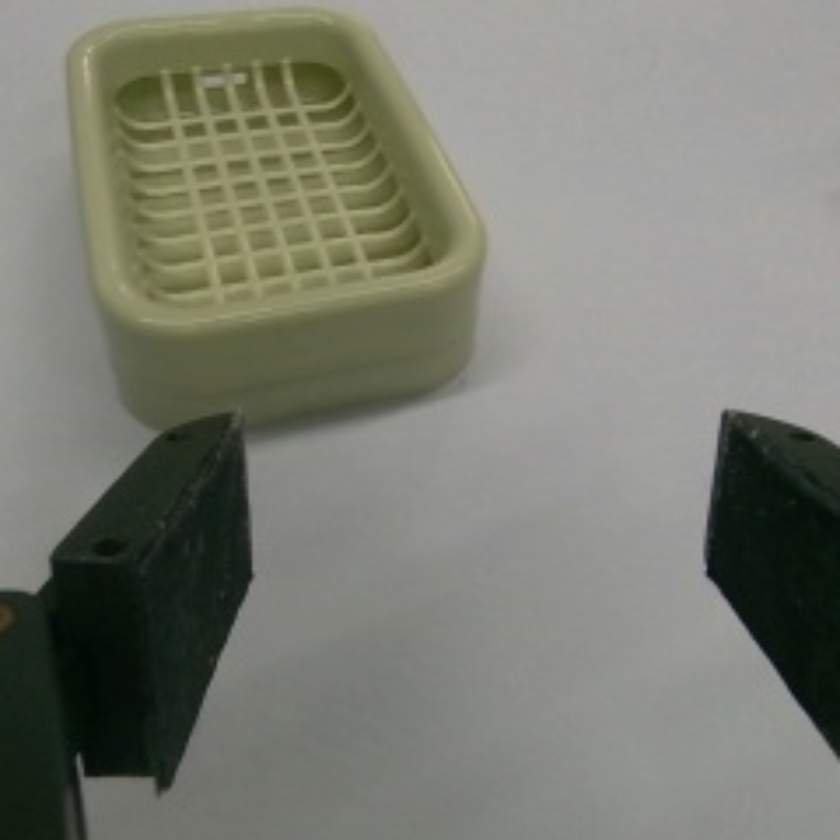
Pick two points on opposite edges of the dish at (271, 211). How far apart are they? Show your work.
Actual size ≈ 8.2 cm
Edge pixels: (88, 240), (455, 181)
Size in the image = √((455 - 88)² + (240 - 181)²) = 372 px
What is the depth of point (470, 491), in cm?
16.5
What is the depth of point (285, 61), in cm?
22.3
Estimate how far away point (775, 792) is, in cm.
13.3
